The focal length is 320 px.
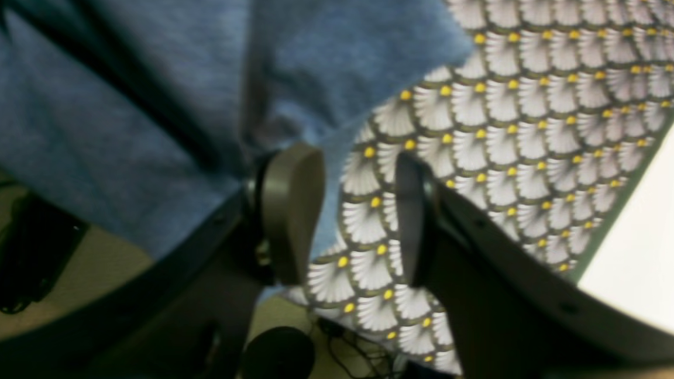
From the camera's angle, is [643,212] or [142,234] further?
[643,212]

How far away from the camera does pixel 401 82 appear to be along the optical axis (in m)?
0.132

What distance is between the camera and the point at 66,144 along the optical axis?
129 mm

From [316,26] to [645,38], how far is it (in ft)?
0.875

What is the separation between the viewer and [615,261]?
0.258 m

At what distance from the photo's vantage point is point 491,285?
0.063m

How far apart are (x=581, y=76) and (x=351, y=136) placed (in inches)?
7.21

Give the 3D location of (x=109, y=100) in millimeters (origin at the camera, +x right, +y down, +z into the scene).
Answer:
(-89, -35, 130)

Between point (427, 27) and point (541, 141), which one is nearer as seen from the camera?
point (427, 27)

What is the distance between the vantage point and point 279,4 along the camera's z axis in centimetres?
13.5

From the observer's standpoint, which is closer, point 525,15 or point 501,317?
point 501,317

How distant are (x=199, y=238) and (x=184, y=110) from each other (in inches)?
2.83

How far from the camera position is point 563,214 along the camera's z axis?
23.4 centimetres

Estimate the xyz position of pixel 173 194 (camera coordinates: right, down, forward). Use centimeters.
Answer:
(-6.8, 0.2, 13.8)

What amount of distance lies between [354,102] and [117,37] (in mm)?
92

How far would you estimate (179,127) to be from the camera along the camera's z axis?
0.135 metres

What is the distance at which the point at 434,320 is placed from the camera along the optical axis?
0.694 ft

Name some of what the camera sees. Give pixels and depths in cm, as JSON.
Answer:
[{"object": "shirt", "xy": [92, 103], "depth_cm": 12.8}]
